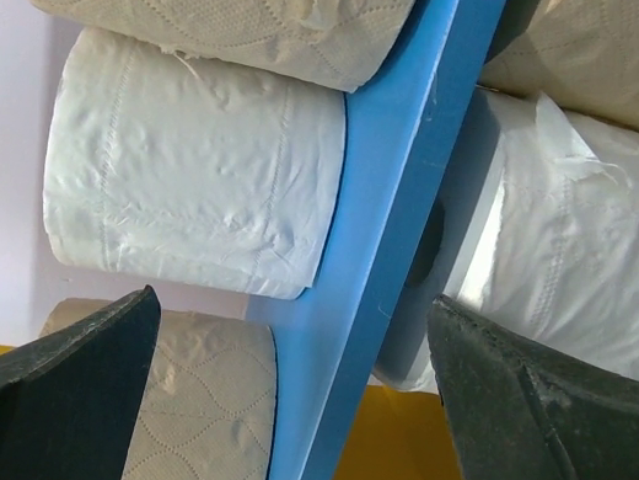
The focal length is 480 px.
Prompt: To hold on to the white roll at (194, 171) with a single half-width crop, which side should I cut away, right or left?
Response: right

Prompt: Panning which way, left or right, would be a mistake if you want the white roll centred in the shot?
Response: right

